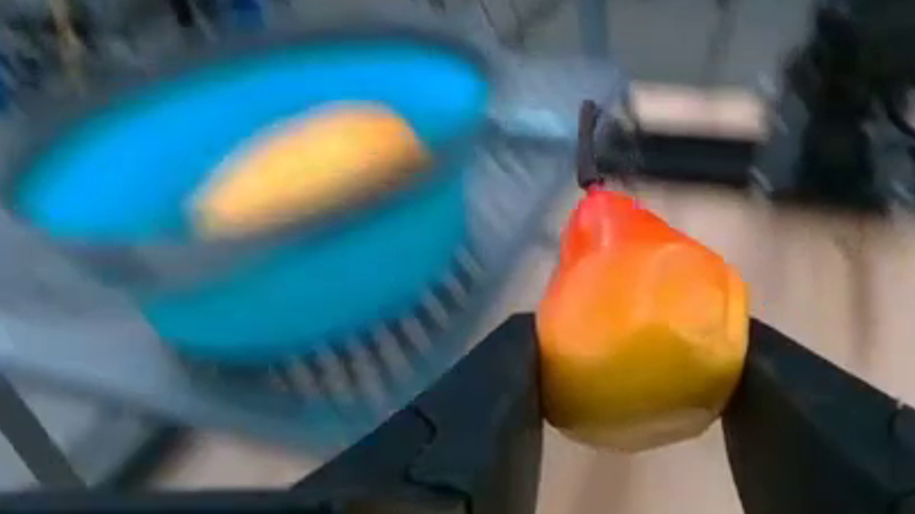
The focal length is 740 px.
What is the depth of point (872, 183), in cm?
58.2
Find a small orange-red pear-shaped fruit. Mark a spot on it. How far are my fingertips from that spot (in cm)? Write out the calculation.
Where the fingertips would meet: at (634, 354), depth ~ 11.0 cm
Small orange-red pear-shaped fruit: at (643, 321), depth ~ 8.8 cm
Ahead = object depth - fingertip depth = 8.8 - 11.0 = -2.2 cm
Right of the fingertips ~ -0.1 cm
Down from the fingertips ~ -0.8 cm
Straight-line distance = sqrt(ahead**2 + right**2 + down**2) = sqrt((-2.2)**2 + (-0.1)**2 + (-0.8)**2) = 2.3 cm
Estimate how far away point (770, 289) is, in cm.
52.2
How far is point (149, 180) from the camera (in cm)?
32.8
